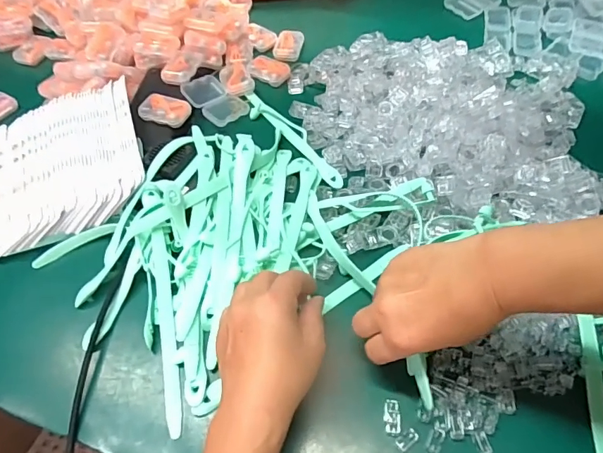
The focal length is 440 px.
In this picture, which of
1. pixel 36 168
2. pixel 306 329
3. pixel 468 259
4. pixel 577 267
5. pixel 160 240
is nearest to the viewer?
pixel 577 267

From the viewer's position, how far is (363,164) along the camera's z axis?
48.9 centimetres

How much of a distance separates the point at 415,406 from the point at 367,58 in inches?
17.20

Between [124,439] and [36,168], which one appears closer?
[124,439]

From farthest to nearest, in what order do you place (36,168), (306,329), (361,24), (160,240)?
1. (361,24)
2. (36,168)
3. (160,240)
4. (306,329)

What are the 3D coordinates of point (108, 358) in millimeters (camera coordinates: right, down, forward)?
(-165, 113, 383)

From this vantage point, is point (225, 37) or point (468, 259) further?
point (225, 37)

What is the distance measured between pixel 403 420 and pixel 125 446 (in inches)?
8.35

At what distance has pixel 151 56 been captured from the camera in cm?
58.6

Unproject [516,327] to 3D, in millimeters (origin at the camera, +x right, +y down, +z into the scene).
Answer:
(178, 84, 367)

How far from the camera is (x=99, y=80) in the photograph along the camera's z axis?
1.777ft

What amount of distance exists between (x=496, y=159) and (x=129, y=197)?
0.369 meters

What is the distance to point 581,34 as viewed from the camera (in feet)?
2.041

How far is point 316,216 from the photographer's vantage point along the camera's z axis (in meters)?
0.441

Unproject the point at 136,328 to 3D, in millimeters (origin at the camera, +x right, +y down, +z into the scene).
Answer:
(-146, 90, 395)

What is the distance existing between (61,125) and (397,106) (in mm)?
377

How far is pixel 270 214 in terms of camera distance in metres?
0.441

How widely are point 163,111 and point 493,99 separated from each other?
1.203 ft

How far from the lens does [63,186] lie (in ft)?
1.453

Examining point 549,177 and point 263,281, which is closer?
point 263,281

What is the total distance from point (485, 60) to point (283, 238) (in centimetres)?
38.5

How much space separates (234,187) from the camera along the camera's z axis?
45.0 cm

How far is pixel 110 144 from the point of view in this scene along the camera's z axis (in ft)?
1.521
